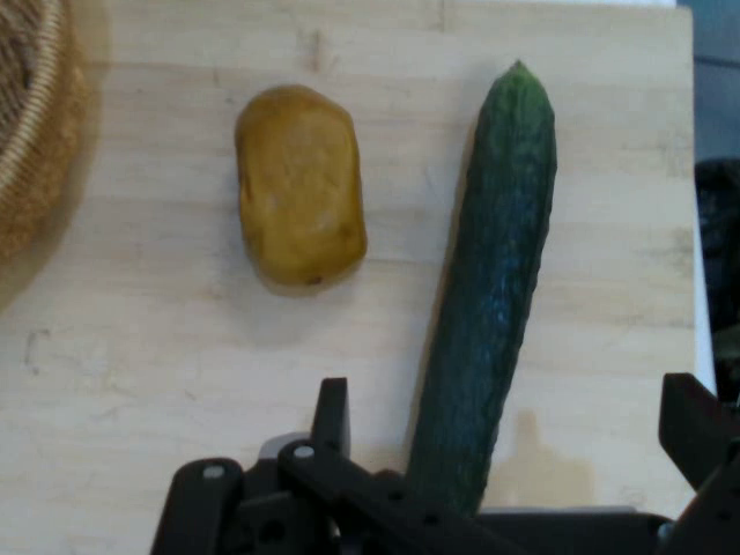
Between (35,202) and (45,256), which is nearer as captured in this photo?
(35,202)

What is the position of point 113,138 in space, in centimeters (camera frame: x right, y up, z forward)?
(-13.1, 7.1, 36.0)

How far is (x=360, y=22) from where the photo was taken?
14.47 inches

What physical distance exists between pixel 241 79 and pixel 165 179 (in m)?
0.07

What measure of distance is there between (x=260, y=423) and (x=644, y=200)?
0.21 meters

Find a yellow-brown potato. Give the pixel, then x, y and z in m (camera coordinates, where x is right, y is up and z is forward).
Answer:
(302, 186), at (-0.029, 0.038, 0.297)

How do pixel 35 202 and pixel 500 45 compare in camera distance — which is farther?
pixel 500 45

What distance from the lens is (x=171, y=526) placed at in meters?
0.11

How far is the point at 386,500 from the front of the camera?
0.358 ft

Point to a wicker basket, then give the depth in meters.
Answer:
[35, 139], 0.284 meters

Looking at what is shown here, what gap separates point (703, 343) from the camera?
1.107ft

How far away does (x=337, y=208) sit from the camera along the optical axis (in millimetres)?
298

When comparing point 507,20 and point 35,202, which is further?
point 507,20

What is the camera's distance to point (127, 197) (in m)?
0.35

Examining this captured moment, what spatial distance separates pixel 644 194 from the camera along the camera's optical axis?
34.4 centimetres

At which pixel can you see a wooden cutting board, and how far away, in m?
[140,383], 0.336 m

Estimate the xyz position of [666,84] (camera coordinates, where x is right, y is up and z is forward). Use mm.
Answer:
(149, 96, 355)

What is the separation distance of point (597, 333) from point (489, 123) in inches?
4.39

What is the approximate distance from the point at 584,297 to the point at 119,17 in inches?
11.00

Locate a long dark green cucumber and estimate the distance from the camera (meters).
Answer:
(491,301), 0.298 meters

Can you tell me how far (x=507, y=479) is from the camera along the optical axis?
32.2 cm
